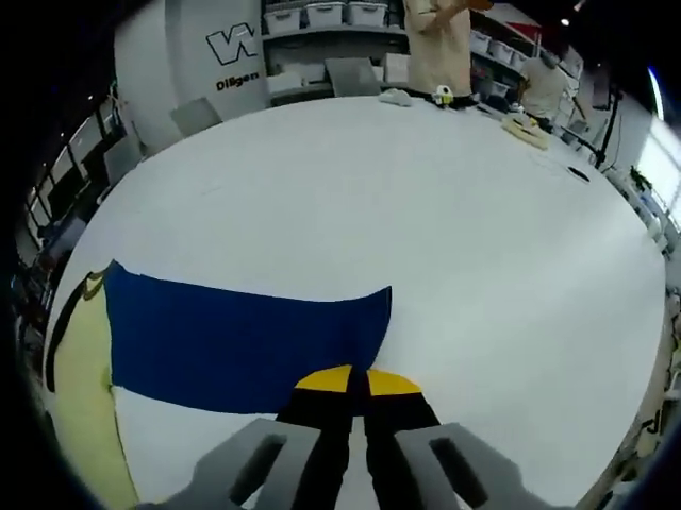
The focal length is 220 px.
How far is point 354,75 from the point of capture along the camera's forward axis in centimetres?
116.9

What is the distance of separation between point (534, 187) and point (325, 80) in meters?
2.102

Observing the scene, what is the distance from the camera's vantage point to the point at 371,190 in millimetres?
272

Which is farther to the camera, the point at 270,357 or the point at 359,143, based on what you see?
the point at 359,143

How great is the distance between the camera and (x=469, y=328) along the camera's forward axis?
159mm

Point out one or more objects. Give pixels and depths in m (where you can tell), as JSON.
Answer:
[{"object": "blue sleeve", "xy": [235, 329], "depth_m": 0.153}, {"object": "table", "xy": [426, 213], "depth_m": 0.244}, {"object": "person", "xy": [436, 43]}]

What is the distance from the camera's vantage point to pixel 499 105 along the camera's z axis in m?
0.656

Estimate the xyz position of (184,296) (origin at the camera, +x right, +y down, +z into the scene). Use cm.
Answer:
(-17.0, 3.2, 17.8)

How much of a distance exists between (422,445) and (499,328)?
150 mm

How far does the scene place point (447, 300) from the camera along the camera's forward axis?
0.176 metres

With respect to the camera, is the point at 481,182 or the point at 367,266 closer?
the point at 367,266

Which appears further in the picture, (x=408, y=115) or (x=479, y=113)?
(x=479, y=113)

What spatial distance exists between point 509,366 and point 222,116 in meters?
2.730

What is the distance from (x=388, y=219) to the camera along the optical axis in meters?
0.237

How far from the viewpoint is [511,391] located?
0.400 ft

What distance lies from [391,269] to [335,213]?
0.313 feet

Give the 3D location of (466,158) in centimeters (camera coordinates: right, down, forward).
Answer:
(21.0, -19.9, 34.4)

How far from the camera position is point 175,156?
0.483m
